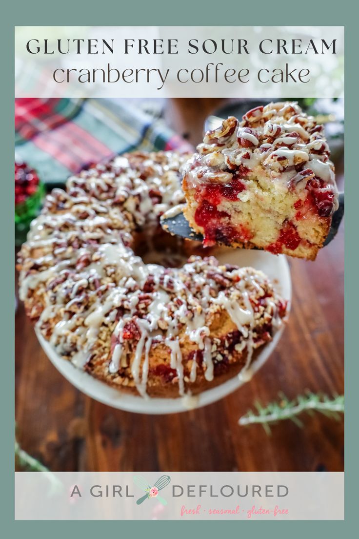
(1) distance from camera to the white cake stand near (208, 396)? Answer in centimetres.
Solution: 50.7 cm.
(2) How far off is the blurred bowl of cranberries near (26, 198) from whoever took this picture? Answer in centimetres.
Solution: 63.4 cm.
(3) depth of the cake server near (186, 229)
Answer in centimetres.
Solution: 46.5 cm.
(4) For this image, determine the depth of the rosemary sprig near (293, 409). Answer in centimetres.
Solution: 57.7 cm.
